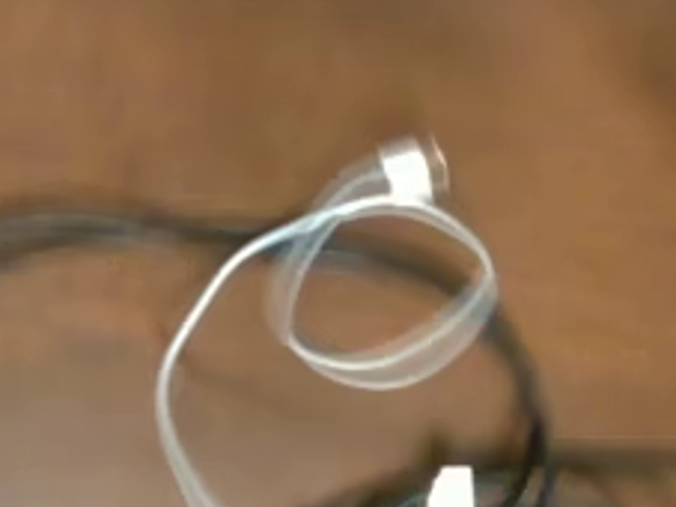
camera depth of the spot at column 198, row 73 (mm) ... 403
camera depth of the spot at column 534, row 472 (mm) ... 407
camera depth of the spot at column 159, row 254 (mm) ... 390
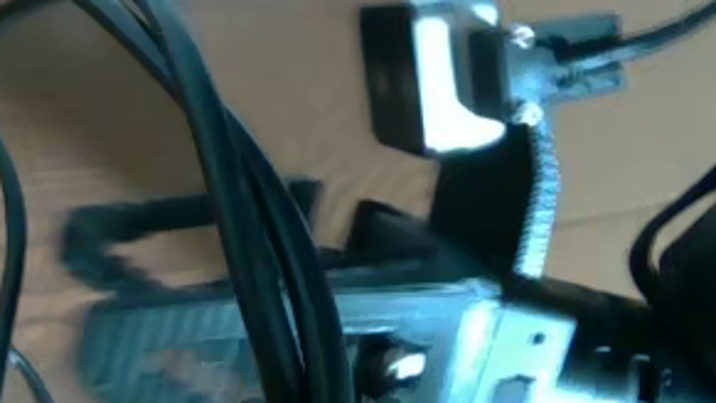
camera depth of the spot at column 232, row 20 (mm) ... 583
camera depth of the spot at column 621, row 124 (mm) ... 913
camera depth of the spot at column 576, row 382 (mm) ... 202
